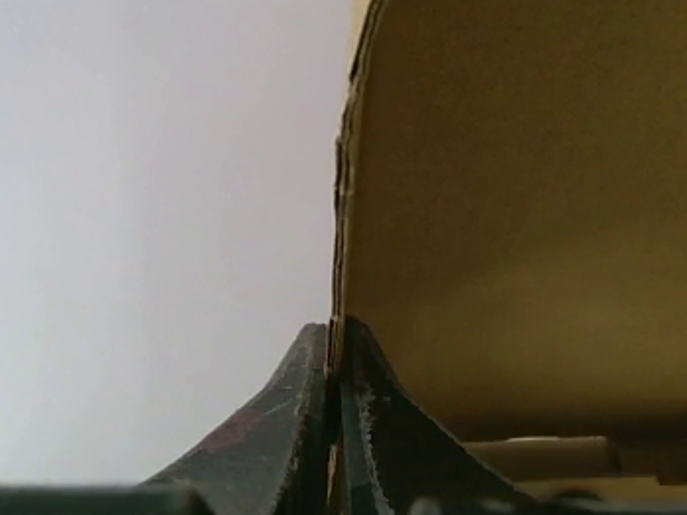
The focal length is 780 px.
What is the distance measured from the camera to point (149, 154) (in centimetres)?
68.2

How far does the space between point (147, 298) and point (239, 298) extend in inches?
3.36

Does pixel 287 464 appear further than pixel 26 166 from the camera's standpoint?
No

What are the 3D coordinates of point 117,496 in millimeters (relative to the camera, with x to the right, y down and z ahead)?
(-10, 10, 34)

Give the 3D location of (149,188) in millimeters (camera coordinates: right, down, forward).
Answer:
(-173, -62, 691)

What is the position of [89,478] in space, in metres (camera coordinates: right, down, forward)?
(-0.250, 0.218, 0.773)

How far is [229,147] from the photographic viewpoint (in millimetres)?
685

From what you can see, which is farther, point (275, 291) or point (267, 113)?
point (275, 291)

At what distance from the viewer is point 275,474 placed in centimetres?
7.9

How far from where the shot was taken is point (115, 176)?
0.685m

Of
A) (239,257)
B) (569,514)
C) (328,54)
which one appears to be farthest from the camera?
(239,257)

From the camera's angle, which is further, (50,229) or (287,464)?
(50,229)

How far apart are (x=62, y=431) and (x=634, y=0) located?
725 mm

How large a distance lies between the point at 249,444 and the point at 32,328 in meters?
0.693

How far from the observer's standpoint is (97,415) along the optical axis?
75.4 centimetres

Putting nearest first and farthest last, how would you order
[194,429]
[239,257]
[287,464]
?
[287,464] → [239,257] → [194,429]

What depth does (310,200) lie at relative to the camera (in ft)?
2.315

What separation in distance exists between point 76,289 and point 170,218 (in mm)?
111

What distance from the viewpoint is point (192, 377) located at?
0.751 meters

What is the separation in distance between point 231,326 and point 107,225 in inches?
5.79

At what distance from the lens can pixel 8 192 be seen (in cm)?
68.2

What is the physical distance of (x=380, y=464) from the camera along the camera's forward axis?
0.269ft

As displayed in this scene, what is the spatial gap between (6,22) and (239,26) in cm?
19.2
